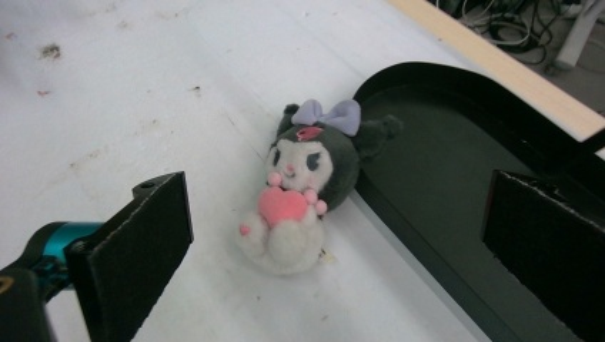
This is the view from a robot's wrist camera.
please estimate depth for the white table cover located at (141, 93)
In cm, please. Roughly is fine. 28cm
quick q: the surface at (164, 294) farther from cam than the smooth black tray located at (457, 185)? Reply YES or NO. NO
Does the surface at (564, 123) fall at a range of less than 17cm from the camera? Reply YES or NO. NO
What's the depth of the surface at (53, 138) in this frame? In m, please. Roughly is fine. 0.25m
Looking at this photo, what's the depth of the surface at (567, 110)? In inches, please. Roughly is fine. 13in
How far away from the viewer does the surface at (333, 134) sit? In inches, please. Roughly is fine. 8in
